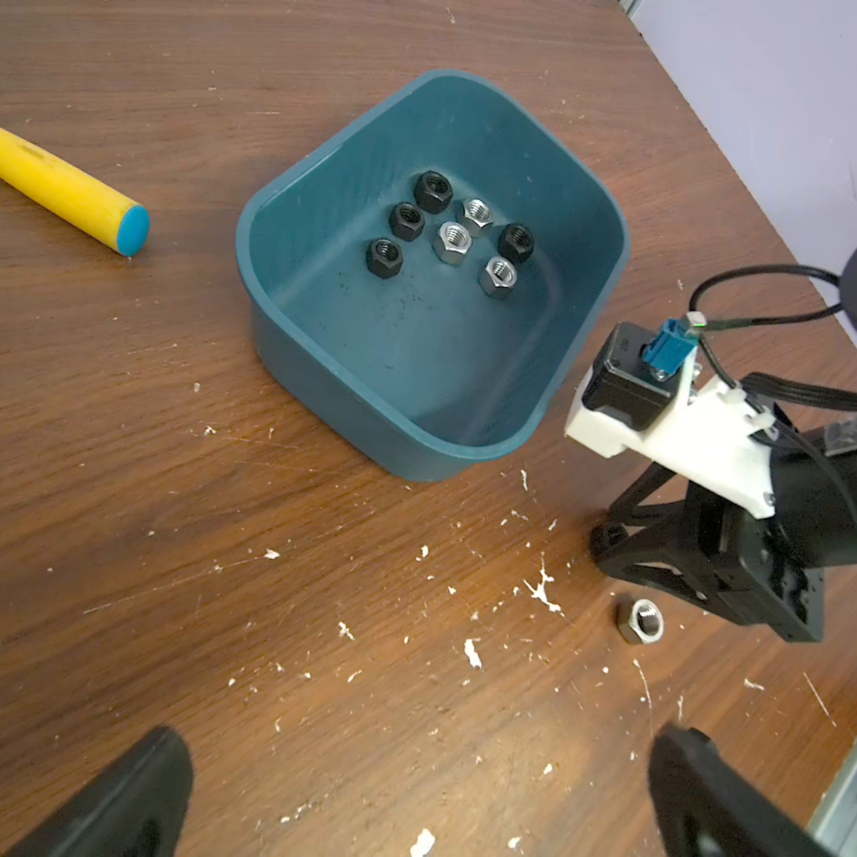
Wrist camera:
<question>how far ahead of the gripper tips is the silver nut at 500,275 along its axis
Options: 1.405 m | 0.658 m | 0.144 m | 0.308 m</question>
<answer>0.308 m</answer>
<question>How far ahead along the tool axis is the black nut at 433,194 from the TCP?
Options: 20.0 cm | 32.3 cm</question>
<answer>32.3 cm</answer>
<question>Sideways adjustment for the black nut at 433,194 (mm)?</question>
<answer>Right by 15 mm.</answer>
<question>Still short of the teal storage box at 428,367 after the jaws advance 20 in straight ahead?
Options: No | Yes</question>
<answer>No</answer>
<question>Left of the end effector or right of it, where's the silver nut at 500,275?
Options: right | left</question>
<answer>right</answer>
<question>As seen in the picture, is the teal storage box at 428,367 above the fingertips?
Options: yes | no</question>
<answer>yes</answer>
